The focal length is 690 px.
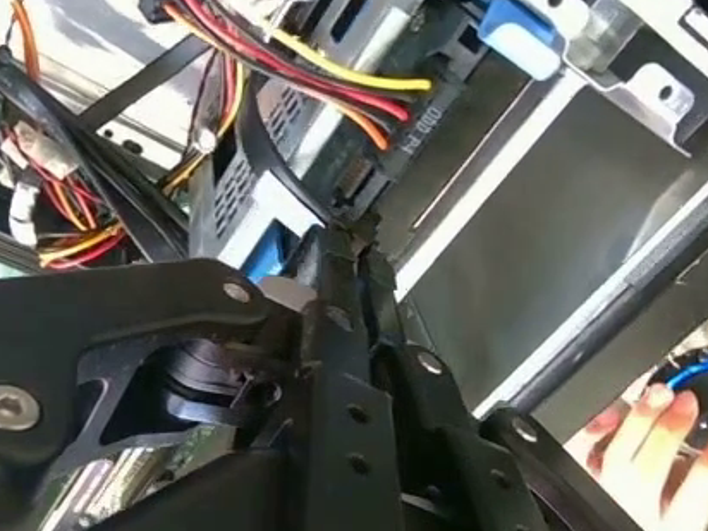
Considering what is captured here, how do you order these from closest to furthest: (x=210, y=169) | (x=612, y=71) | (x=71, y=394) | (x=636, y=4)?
(x=71, y=394) → (x=636, y=4) → (x=612, y=71) → (x=210, y=169)

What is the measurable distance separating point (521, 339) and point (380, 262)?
8.6 cm

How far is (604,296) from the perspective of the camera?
17.5 cm

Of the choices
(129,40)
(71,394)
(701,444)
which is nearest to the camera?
(71,394)

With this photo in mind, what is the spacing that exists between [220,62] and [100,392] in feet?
0.540

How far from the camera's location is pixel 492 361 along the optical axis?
230 mm

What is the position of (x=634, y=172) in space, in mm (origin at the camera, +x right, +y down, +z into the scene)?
(78, -25, 198)

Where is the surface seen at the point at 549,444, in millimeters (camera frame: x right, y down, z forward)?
(33, 30, 116)

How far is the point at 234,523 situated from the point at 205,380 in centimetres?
3.7

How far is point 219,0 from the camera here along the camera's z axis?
5.78 inches

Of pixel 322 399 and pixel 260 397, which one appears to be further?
pixel 260 397

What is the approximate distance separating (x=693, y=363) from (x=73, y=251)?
35.9 cm

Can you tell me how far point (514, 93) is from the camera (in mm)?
156

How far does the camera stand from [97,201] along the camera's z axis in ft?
0.777

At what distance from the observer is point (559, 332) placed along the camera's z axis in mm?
179

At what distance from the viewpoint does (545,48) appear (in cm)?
14.0

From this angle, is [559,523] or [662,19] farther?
[662,19]

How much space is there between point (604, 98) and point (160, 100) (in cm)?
17.4

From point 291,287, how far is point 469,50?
6.5 centimetres

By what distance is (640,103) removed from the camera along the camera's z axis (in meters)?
0.163

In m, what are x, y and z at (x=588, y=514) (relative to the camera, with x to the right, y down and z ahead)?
(0.035, 0.038, 0.103)

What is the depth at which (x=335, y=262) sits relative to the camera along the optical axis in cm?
13.8

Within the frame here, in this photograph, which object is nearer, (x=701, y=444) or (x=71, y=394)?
(x=71, y=394)
